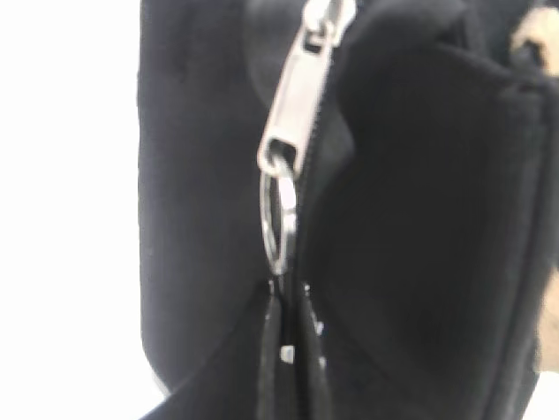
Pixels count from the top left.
point 228,347 depth: 8.5cm
sensor-to-point 214,371 distance: 7.6cm
estimated depth of point 342,408: 6.6cm
less depth (point 242,360 vs point 311,294): point 242,360
